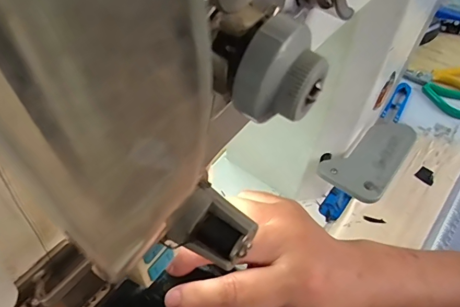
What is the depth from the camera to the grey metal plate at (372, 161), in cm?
43.0
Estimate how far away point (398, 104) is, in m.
0.600
